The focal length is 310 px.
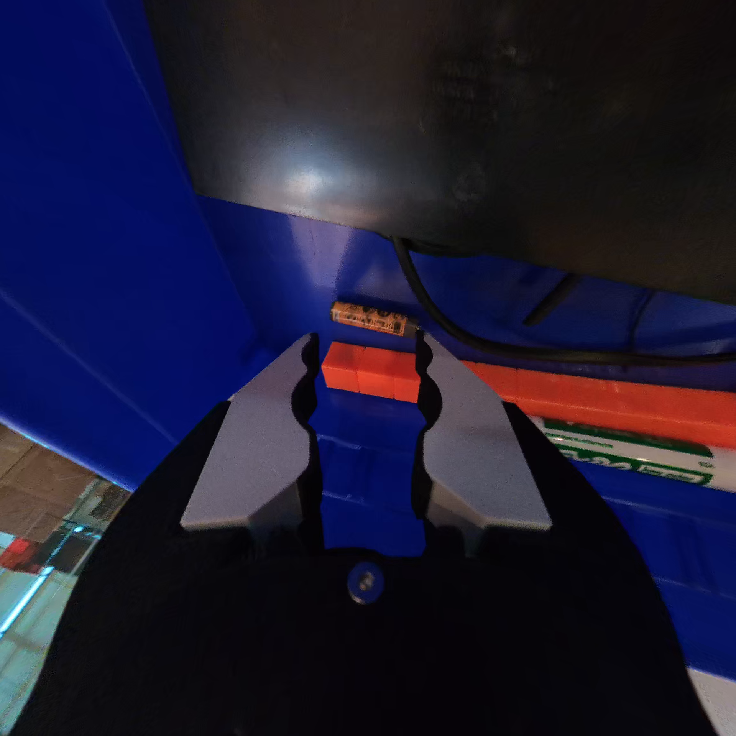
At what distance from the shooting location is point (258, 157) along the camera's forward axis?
0.095 m

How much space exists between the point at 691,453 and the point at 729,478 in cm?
1.5

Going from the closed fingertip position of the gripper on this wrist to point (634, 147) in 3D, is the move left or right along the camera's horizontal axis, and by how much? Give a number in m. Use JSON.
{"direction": "right", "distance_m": 0.063}

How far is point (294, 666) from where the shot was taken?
4.1 cm

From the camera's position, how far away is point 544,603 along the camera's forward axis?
47 mm

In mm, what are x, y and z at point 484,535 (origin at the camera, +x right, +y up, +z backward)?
(23, -34, -62)

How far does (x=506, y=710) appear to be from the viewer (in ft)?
0.124

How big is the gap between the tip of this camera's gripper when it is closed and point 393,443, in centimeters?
5.8

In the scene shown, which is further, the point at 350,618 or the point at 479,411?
the point at 479,411

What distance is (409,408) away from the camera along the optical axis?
0.569 ft

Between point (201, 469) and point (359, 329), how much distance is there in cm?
11.0

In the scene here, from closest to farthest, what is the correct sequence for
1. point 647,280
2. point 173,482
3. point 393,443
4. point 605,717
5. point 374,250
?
point 605,717 < point 173,482 < point 647,280 < point 374,250 < point 393,443

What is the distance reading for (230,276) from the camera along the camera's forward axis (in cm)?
16.2

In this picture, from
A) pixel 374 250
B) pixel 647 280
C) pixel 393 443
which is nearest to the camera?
pixel 647 280

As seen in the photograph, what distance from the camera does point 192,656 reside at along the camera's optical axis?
0.042 metres

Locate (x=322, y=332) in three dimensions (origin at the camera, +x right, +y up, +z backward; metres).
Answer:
(-0.026, 0.020, -0.176)

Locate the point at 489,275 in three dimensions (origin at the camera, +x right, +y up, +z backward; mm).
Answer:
(49, 38, -125)

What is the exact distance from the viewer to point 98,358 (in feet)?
0.369

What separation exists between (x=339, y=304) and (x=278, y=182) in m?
0.060

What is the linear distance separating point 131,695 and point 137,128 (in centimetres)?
15.0

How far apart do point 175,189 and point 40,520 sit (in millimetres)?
3347

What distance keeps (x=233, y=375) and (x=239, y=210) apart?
9.0cm

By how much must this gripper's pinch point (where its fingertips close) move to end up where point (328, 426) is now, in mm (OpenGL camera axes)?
(-22, -48, -20)

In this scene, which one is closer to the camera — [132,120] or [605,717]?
[605,717]

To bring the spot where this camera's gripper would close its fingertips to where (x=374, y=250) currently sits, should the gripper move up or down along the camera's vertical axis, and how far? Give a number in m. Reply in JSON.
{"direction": "up", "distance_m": 0.034}

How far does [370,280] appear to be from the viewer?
142 millimetres
